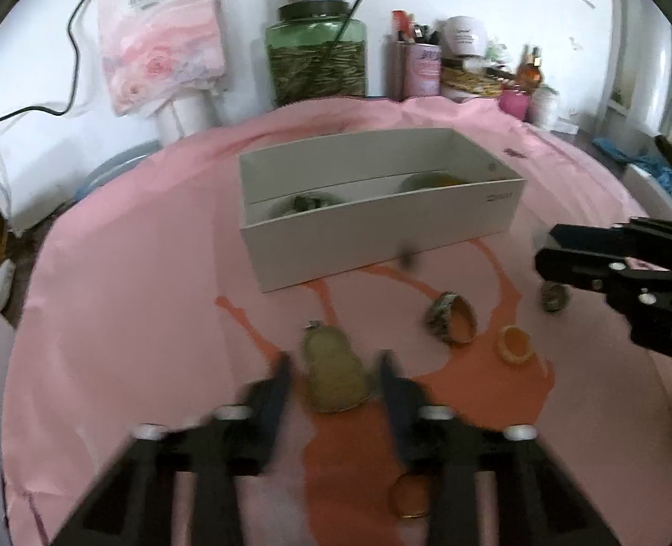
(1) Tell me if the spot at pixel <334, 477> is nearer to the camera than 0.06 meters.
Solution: no
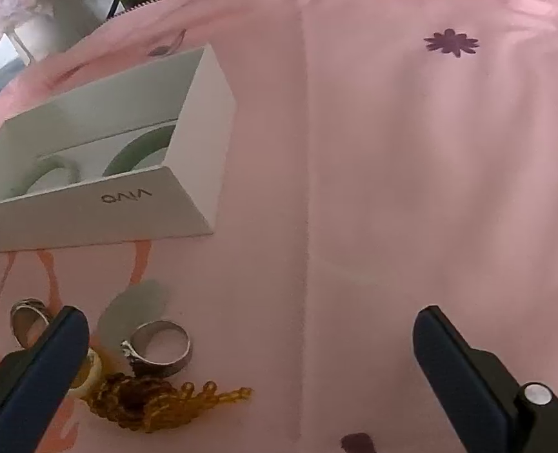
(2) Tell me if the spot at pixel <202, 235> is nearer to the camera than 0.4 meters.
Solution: yes
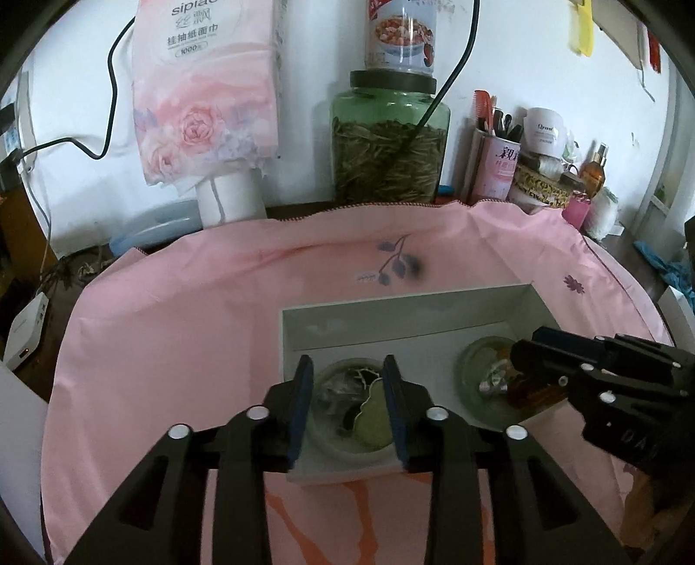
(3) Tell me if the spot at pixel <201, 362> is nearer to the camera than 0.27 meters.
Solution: yes
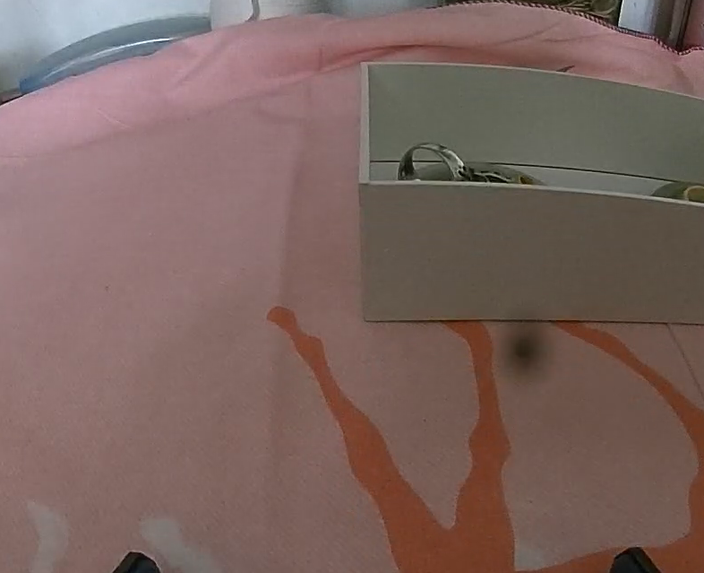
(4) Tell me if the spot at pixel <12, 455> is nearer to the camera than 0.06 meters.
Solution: no
